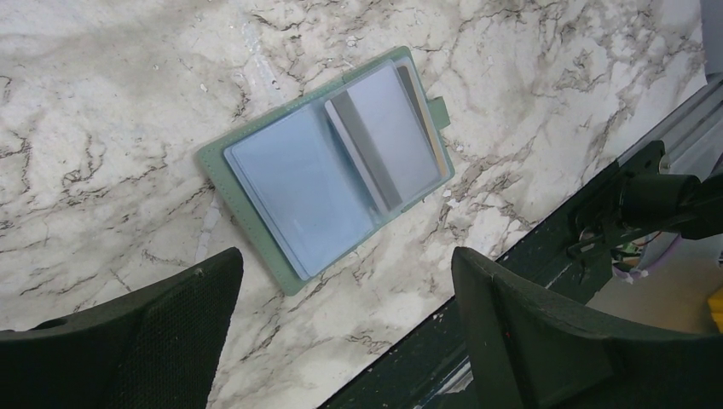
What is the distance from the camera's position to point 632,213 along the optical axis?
1.318ft

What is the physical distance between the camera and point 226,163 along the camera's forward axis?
0.205 m

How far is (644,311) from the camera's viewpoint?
497 millimetres

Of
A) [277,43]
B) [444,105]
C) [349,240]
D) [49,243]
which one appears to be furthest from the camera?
[444,105]

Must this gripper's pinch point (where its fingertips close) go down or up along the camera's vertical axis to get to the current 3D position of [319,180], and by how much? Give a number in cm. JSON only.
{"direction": "up", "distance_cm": 3.6}

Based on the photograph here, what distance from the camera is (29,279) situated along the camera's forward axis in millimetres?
172

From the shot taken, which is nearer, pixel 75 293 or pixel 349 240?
pixel 75 293

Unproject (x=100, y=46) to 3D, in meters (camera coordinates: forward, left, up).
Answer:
(0.175, 0.127, 0.078)

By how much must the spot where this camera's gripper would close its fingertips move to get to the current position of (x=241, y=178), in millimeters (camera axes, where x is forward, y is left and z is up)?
(57, 62, 36)

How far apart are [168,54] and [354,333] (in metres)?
0.210

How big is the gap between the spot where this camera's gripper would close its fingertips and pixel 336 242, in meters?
0.091

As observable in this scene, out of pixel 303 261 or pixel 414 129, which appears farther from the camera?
pixel 414 129

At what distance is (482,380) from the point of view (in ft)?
0.376

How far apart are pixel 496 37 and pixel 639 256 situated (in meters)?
0.346

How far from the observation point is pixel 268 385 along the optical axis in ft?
0.783

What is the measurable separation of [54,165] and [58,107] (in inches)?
1.06

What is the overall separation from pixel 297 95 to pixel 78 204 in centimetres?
12.8

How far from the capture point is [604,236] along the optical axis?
40.6 centimetres

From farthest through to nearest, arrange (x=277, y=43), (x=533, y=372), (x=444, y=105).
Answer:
(x=444, y=105) > (x=277, y=43) > (x=533, y=372)

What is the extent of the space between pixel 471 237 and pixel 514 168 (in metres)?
0.078

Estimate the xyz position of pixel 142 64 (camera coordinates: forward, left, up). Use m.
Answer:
(0.185, 0.112, 0.073)

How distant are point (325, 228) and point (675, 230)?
36.8cm

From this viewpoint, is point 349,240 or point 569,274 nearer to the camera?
point 349,240

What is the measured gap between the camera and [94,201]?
0.181m

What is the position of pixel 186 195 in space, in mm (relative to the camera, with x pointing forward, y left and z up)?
(202, 98, 8)

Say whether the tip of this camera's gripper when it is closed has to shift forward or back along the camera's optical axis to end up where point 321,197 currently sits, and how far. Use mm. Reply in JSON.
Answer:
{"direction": "forward", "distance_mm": 82}

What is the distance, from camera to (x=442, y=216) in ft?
0.978
